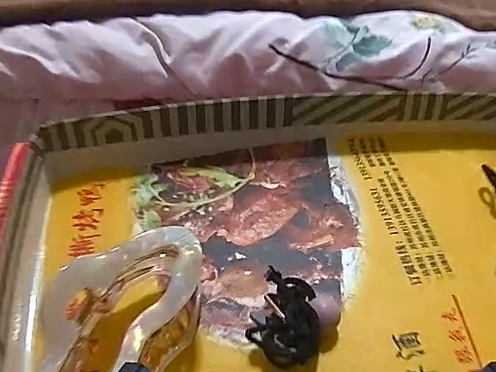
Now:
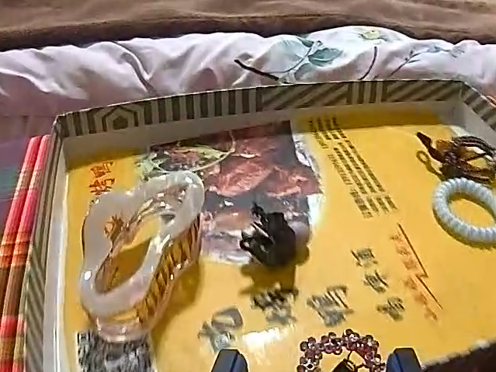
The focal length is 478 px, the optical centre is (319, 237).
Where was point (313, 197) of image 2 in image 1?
[349, 252]
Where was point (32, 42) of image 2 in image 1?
[44, 17]
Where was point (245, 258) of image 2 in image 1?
[255, 340]
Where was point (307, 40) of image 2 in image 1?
[353, 26]
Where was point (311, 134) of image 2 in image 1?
[351, 158]
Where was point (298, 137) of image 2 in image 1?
[335, 162]
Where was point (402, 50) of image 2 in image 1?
[458, 44]
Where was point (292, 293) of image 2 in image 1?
out of view
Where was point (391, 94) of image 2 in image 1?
[452, 110]
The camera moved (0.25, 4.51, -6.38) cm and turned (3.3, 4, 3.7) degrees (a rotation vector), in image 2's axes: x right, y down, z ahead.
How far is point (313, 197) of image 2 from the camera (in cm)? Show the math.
Match in image 1: (349, 252)
Lens distortion: small
Corrected for the turn = (349, 252) rotated by (-3.3, -4, -3.7) degrees = (317, 279)
Disparity in y = 279 - 197 = 82 px
Pixels from centre = 279 - 237 = 42 px
Depth = (focal length × move down - pixels from centre × move ahead) / disparity = (478 × 4.51 - 42 × (-6.38)) / 82 = (2155.78 - (-267.96)) / 82 = 2423.74 / 82 = 29.6 cm
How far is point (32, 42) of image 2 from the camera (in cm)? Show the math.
Match in image 1: (44, 17)
Lens distortion: too large to triangulate
Estimated depth ≈ 52.5 cm
